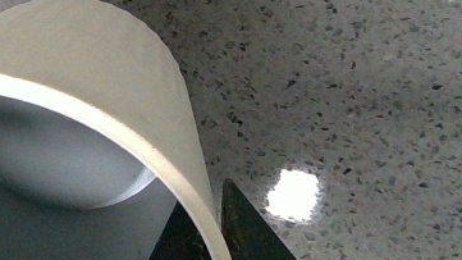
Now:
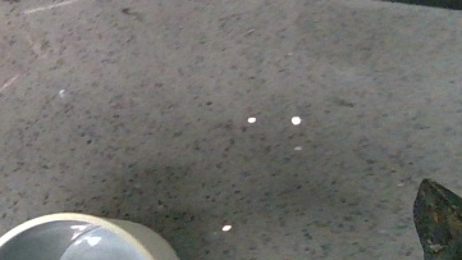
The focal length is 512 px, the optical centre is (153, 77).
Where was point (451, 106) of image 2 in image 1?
out of view
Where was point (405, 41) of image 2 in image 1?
out of view
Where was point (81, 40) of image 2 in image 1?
out of view
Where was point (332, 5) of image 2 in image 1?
out of view
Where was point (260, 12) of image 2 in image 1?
out of view
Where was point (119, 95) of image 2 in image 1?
out of view
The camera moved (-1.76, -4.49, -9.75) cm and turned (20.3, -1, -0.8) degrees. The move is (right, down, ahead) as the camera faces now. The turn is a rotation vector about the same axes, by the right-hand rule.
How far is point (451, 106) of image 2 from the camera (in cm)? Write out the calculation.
Match in image 1: out of view, so can't triangulate
Depth by eye ≈ 27.2 cm
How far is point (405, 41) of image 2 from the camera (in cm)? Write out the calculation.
Match in image 1: out of view, so can't triangulate
Depth by eye ≈ 28.4 cm
